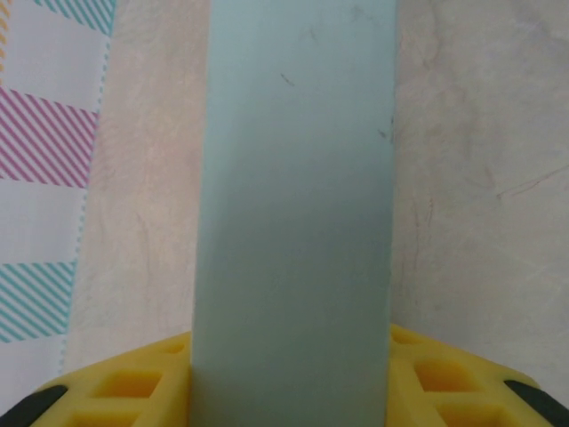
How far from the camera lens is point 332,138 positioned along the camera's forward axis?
0.230 feet

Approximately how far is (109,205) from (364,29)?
1.054ft

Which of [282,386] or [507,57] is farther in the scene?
[507,57]

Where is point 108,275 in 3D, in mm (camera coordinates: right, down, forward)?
(-160, 57, 325)

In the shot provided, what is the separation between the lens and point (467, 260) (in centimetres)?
13.2

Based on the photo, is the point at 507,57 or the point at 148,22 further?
the point at 148,22

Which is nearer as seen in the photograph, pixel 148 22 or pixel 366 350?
pixel 366 350

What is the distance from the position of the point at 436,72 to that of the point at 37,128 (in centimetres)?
38.4

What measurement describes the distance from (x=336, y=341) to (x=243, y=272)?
22mm

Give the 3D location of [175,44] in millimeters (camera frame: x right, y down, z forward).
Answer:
(-84, -137, 279)

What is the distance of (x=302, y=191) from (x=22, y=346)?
452 mm

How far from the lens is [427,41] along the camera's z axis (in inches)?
5.82

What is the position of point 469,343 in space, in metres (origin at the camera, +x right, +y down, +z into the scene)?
(0.071, 0.048, 0.129)

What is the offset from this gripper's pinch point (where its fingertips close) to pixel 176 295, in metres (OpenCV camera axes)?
(-0.075, 0.024, 0.160)

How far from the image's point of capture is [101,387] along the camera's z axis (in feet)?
0.204

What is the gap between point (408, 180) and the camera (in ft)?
0.489

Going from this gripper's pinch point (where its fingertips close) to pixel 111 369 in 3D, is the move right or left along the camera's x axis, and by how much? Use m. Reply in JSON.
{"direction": "left", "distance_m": 0.034}

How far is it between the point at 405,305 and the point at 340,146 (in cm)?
10.0

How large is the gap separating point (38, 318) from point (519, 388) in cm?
46.2

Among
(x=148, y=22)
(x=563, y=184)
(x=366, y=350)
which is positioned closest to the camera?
(x=366, y=350)

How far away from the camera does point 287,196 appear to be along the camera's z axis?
6.9 centimetres

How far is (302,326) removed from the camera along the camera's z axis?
6.8 centimetres

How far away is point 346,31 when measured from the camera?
7.1 cm

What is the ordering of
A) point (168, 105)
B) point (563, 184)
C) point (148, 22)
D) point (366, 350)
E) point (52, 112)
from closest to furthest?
point (366, 350)
point (563, 184)
point (168, 105)
point (148, 22)
point (52, 112)

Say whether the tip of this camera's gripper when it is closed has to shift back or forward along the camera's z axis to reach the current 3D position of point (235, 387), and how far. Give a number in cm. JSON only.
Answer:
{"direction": "back", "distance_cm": 2.4}

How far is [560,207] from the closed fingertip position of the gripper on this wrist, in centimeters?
10.2

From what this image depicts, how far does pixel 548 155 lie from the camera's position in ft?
0.388
